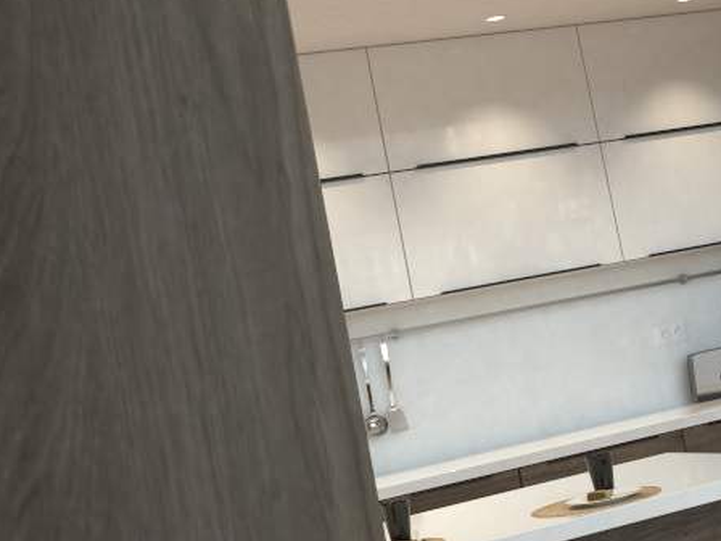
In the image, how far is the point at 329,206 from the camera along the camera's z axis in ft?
16.9

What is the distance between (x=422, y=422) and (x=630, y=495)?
7.71 feet

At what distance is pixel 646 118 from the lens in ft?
18.1

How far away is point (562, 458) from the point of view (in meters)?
4.98

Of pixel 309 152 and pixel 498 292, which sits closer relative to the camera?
pixel 309 152

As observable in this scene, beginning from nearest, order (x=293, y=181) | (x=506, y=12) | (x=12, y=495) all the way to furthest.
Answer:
1. (x=12, y=495)
2. (x=293, y=181)
3. (x=506, y=12)

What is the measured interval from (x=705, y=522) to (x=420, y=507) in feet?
5.27

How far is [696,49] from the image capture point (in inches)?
221

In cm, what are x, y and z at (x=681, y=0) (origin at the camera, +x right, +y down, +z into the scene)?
(123, -104, 538)

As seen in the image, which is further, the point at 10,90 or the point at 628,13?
the point at 628,13

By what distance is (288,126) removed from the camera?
58cm

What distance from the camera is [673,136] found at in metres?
5.54

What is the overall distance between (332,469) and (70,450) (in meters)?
0.10

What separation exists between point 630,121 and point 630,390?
1092mm

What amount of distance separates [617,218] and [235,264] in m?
4.98

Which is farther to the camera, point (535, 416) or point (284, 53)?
point (535, 416)

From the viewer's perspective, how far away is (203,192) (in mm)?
569

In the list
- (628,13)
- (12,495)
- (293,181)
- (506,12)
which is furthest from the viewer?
(628,13)

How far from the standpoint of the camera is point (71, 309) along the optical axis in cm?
55

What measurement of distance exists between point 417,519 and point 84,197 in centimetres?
319

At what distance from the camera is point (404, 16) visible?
4894mm

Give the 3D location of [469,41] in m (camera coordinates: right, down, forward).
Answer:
(0.41, -0.87, 5.36)

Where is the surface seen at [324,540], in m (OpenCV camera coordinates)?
(-0.01, 0.10, 0.57)
